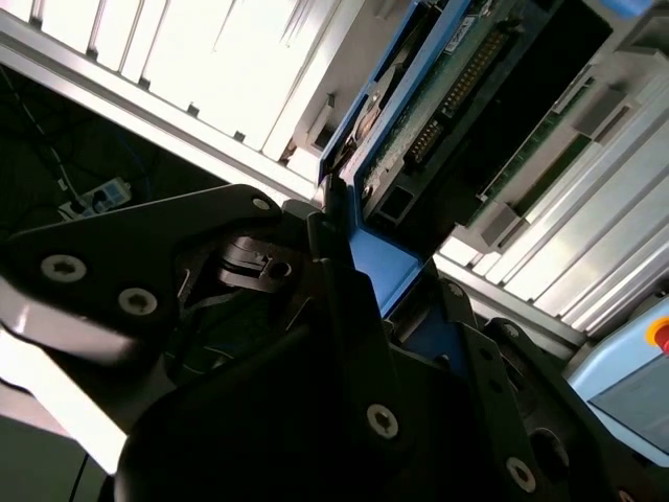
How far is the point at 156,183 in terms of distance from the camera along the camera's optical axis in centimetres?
123.7

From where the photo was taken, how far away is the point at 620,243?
15.06 inches

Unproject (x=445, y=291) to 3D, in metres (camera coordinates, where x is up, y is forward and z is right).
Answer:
(-0.013, 0.123, 0.034)

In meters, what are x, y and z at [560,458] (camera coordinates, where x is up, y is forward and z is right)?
(-0.046, 0.089, 0.050)

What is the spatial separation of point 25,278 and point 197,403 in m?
0.033

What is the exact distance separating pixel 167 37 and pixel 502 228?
0.980 ft

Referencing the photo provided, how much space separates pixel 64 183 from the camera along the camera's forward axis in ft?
4.027

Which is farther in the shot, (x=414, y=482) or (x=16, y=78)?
(x=16, y=78)

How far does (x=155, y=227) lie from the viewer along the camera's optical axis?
0.278 feet

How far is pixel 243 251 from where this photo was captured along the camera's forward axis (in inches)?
4.13

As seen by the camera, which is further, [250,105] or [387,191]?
[250,105]

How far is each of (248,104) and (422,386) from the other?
0.287 metres

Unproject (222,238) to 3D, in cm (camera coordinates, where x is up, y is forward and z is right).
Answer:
(0.2, 9.6, -2.6)

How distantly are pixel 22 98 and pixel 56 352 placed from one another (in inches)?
54.48

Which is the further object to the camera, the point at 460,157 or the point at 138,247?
the point at 460,157

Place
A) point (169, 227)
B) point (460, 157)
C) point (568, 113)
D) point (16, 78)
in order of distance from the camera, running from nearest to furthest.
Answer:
1. point (169, 227)
2. point (460, 157)
3. point (568, 113)
4. point (16, 78)

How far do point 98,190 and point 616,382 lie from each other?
131.6cm

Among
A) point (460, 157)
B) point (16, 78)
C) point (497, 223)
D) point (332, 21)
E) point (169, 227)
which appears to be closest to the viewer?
point (169, 227)

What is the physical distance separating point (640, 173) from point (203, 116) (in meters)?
0.367

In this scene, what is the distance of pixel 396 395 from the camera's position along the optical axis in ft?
0.235

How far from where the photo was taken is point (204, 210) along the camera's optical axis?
0.318 ft

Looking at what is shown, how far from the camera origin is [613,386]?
0.427m

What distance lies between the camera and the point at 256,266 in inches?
4.24
